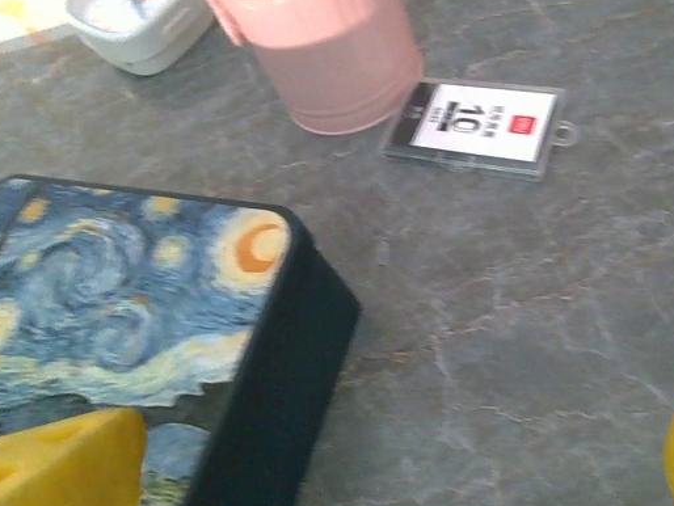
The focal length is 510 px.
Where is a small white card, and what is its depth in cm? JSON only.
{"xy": [475, 129], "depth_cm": 26.9}
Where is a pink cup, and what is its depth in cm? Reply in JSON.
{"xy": [324, 38], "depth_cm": 25.0}
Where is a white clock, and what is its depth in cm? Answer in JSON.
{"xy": [139, 5], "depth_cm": 38.0}
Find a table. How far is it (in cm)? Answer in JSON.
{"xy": [610, 300], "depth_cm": 21.7}
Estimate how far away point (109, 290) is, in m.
0.190
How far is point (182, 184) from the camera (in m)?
0.321
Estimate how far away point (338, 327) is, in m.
0.222
